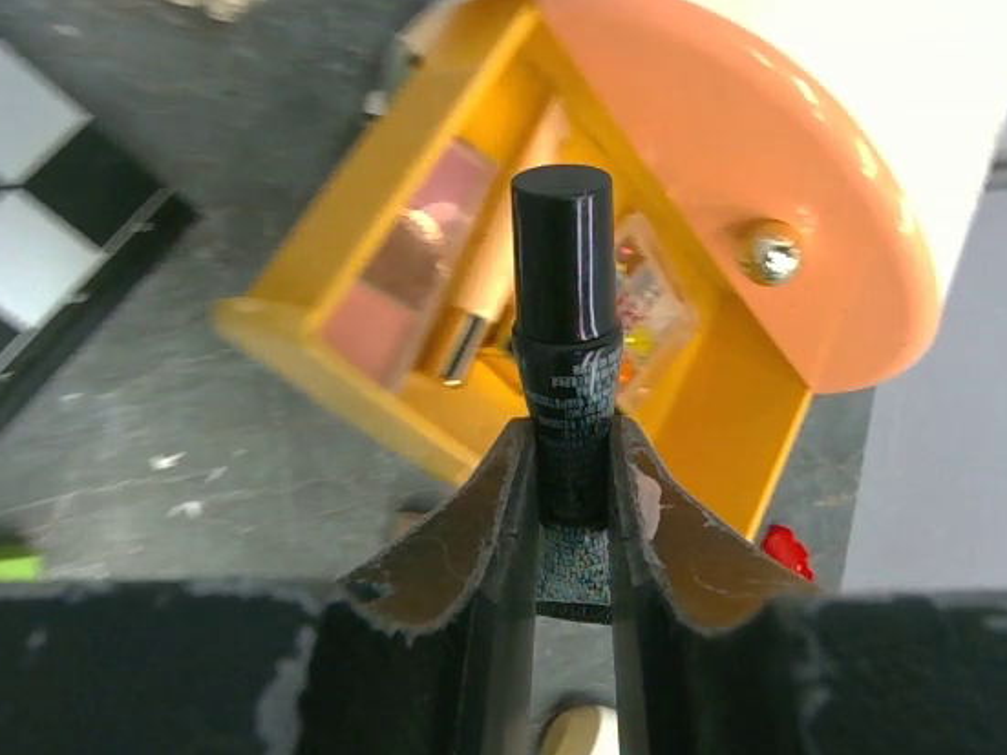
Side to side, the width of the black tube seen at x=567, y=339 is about 0.017 meters.
